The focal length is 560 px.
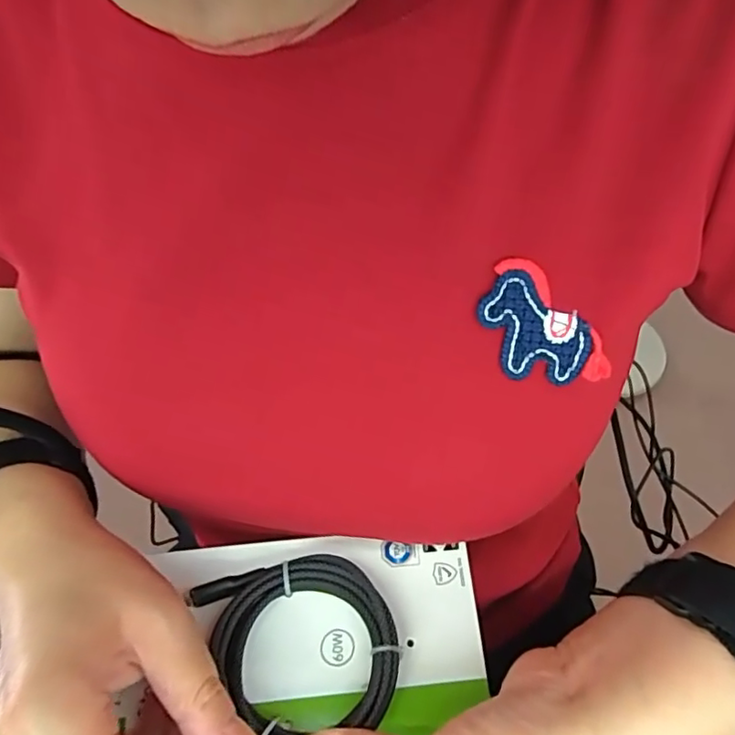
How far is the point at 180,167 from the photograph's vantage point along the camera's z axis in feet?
0.611

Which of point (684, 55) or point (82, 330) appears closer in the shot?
point (684, 55)

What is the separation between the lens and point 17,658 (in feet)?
0.603

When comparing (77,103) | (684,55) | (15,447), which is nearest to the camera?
(684,55)

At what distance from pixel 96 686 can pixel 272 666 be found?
0.077m

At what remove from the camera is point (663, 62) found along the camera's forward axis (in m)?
0.160

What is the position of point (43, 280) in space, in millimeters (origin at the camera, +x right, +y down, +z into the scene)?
(-123, -33, 223)

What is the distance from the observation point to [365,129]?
175 millimetres

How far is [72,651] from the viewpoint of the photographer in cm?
18.2

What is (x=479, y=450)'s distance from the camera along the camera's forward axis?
0.720ft

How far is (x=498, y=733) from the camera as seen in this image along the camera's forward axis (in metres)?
0.173

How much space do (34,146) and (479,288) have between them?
0.533ft

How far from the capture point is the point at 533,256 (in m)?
0.178

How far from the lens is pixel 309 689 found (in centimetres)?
23.1

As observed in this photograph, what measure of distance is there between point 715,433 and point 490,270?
0.472 metres

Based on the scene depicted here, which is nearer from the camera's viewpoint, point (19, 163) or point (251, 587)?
point (19, 163)

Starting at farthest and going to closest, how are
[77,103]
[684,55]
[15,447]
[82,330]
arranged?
[15,447] → [82,330] → [77,103] → [684,55]

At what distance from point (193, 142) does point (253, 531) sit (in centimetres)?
17.5

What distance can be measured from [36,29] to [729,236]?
24.3 cm

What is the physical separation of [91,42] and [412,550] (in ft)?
0.760

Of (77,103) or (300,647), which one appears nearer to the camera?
(77,103)

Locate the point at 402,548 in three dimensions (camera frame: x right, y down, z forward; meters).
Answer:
(0.017, 0.086, 0.264)

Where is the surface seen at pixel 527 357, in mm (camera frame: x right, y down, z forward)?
(55, -3, 187)
